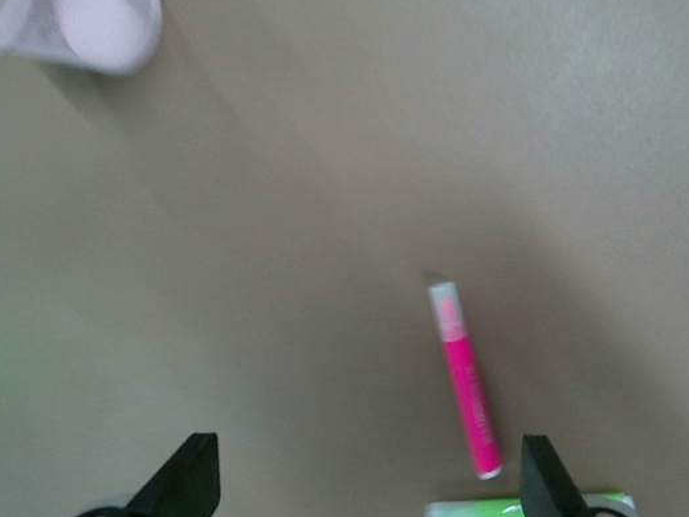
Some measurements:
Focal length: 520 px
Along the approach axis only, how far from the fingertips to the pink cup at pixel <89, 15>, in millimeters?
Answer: 147 millimeters.
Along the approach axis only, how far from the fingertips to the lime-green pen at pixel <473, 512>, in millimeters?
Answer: 168 millimeters.
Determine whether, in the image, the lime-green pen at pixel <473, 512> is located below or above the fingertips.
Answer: Below.
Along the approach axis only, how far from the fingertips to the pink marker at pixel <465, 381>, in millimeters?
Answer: 160 millimeters.
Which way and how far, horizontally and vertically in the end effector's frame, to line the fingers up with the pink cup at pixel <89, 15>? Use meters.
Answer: Left 0.172 meters, up 0.187 meters.
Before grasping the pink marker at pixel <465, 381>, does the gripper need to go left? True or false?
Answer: False.
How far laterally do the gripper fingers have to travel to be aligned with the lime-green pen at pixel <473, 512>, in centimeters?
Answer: Right 5.7 centimeters.
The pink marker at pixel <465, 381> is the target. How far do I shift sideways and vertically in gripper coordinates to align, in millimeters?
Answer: Right 49 millimeters, down 34 millimeters.
